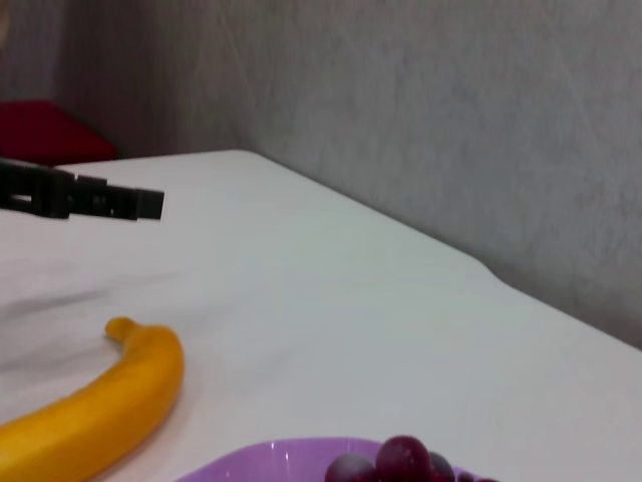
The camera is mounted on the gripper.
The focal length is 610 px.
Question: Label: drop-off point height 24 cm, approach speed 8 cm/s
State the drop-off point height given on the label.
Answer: The drop-off point height is 24 cm.

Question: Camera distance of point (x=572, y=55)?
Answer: About 546 mm.

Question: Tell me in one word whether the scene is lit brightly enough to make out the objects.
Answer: Yes

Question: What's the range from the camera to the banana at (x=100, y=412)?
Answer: About 301 mm.

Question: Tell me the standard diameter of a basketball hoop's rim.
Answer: A standard basketball rim is 18 inches (about 46 cm) in diameter.

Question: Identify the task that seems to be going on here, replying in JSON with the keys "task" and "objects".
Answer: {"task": "picking up or sorting fruit on a table", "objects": ["banana", "grapes", "purple dish"]}

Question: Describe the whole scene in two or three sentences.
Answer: A white table stands against a grey wall, with a yellow banana at the lower left and a purple dish with dark red grapes at the bottom edge. A black gripper finger reaches in from the left, and something dark red is visible in the background behind the table.

